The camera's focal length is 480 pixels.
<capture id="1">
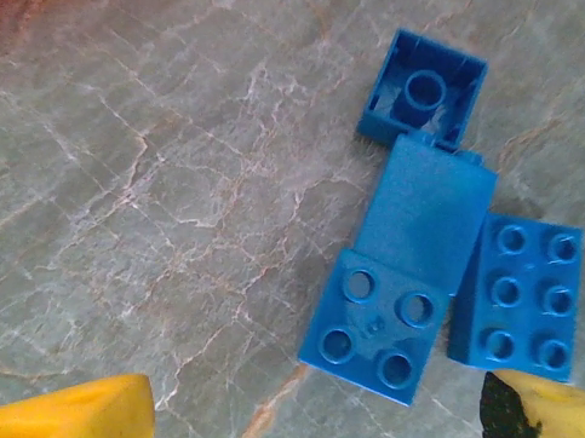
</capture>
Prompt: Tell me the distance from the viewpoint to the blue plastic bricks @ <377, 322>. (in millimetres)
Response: 122 millimetres

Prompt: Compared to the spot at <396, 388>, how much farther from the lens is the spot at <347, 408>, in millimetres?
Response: 40 millimetres

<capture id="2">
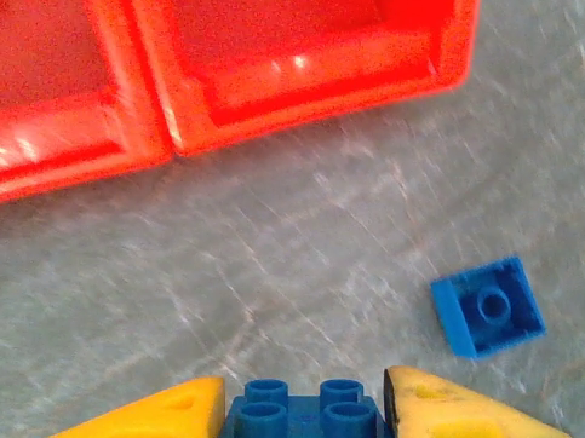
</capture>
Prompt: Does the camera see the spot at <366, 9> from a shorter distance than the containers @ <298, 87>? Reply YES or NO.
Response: NO

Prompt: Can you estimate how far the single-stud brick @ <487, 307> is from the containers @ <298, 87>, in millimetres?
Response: 112 millimetres

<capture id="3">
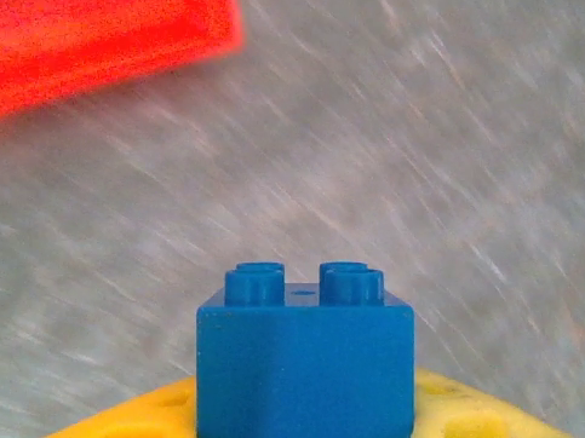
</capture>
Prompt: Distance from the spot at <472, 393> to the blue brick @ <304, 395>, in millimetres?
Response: 30 millimetres

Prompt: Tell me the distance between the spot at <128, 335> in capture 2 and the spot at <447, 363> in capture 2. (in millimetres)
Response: 128 millimetres

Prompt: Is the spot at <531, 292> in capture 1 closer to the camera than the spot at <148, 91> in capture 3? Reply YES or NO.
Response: YES

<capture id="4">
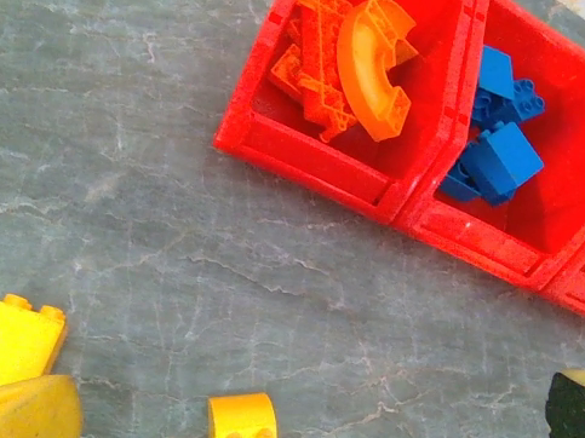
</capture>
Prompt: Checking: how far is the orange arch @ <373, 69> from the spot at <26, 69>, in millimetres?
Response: 206 millimetres

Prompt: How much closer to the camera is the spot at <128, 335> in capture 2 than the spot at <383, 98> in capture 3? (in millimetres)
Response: 57 millimetres

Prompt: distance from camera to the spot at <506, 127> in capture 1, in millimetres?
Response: 172 millimetres

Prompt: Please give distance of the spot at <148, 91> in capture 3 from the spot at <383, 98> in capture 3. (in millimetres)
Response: 114 millimetres

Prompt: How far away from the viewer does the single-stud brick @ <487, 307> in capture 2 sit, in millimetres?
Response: 185 millimetres

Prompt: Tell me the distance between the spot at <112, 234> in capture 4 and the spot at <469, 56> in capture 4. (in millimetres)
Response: 241 millimetres

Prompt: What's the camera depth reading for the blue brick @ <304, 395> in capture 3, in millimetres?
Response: 67 millimetres

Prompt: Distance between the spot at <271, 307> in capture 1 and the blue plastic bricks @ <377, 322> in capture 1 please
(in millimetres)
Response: 48 millimetres

